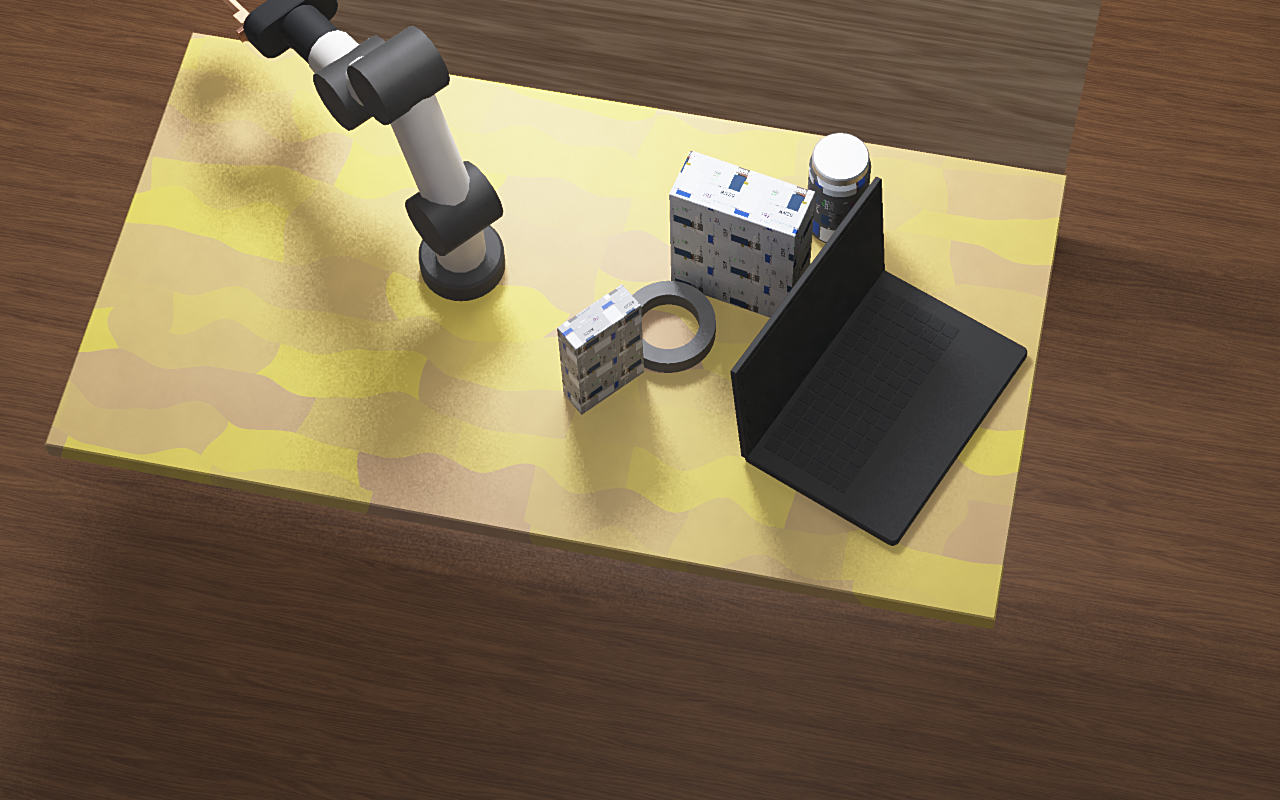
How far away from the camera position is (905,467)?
3094 millimetres

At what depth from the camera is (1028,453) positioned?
3.90m

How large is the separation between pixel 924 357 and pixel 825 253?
0.23 metres

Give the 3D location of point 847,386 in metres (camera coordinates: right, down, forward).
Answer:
(0.247, -0.016, 3.146)

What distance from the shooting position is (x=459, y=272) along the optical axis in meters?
3.21

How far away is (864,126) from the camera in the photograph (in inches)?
153.35

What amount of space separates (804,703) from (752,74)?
35.89 inches

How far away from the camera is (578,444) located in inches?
123.29

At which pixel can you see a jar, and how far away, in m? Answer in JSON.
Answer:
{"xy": [837, 180], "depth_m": 3.128}

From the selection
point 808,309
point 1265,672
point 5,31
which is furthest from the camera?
point 5,31

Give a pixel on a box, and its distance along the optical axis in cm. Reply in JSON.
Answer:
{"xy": [738, 233], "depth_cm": 306.8}

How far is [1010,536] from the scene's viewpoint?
3.83 metres

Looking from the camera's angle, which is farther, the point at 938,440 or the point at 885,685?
the point at 885,685

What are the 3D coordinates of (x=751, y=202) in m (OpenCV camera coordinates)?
(0.129, -0.228, 3.048)

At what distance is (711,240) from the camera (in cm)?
310.6

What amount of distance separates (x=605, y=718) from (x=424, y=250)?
0.83 meters

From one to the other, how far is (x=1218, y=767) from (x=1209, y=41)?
4.058 ft

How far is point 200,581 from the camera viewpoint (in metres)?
3.83

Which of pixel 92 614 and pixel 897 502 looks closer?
pixel 897 502
